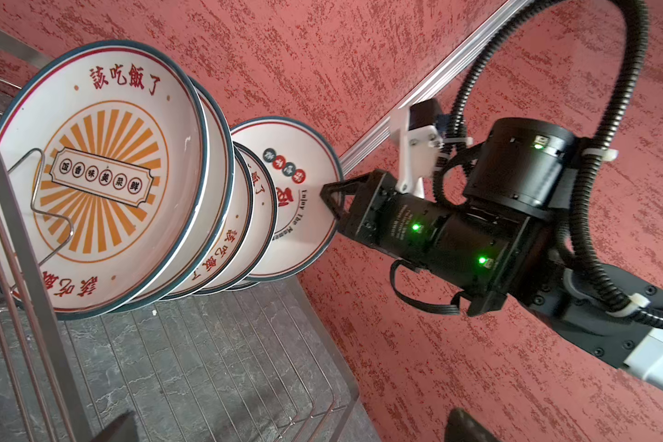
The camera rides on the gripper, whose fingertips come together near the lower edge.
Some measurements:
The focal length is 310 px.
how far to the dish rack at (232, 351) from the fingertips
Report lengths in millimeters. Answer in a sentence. The distance from the fingertips to the dish rack at (232, 351) is 346 millimeters.
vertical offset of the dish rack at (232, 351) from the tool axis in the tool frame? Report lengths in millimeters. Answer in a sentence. The up/down move of the end effector in its own frame that lines it up with the dish rack at (232, 351) is 215 millimeters down.
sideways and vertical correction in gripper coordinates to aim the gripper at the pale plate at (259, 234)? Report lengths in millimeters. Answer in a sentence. To line the gripper up with the pale plate at (259, 234) in its own frame, it should move 32 millimeters left and 55 millimeters down.
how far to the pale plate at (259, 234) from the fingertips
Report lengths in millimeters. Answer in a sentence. The distance from the fingertips to the pale plate at (259, 234) is 270 millimeters.
